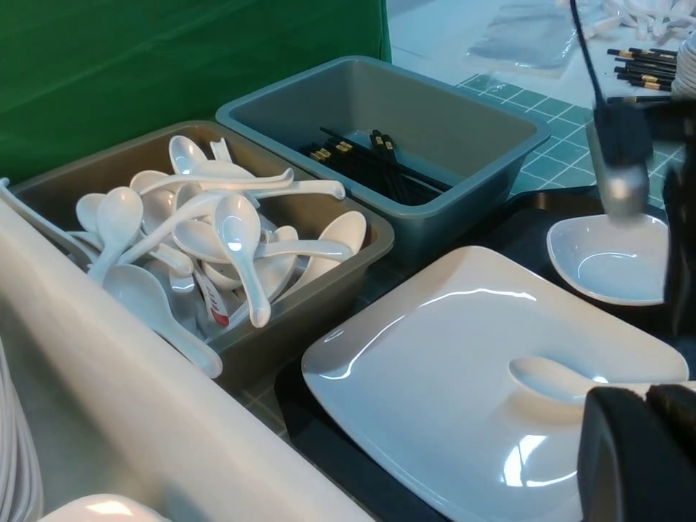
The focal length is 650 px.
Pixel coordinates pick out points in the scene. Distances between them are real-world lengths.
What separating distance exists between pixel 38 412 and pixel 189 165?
0.26 meters

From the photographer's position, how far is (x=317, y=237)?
0.61m

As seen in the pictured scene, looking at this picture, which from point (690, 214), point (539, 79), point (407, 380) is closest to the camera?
point (690, 214)

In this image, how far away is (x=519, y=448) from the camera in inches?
18.45

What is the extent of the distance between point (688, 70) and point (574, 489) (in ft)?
2.10

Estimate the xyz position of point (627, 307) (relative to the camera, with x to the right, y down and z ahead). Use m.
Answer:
(0.248, 0.041, 0.570)

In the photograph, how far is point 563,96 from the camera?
94.4cm

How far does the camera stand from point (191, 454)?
36.5cm

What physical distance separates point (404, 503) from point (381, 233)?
0.22 meters

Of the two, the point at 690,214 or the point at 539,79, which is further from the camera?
the point at 539,79

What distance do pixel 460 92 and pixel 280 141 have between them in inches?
8.64

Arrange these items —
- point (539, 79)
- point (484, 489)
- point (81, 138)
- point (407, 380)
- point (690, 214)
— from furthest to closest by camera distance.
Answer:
1. point (539, 79)
2. point (81, 138)
3. point (407, 380)
4. point (484, 489)
5. point (690, 214)

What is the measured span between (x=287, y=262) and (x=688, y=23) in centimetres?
94.3

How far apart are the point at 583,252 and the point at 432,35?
664 mm

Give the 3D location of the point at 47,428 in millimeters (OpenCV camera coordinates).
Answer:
(-228, 127, 512)

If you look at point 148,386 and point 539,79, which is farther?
point 539,79

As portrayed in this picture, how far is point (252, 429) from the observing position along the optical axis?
1.077 ft

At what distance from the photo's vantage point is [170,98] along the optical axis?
2.302 ft

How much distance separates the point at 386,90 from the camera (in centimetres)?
82.3

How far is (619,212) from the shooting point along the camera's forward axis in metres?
0.35

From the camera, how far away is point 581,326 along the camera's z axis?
1.816 feet

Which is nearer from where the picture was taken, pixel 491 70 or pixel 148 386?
pixel 148 386

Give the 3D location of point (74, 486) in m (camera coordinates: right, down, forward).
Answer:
(-0.191, 0.158, 0.469)
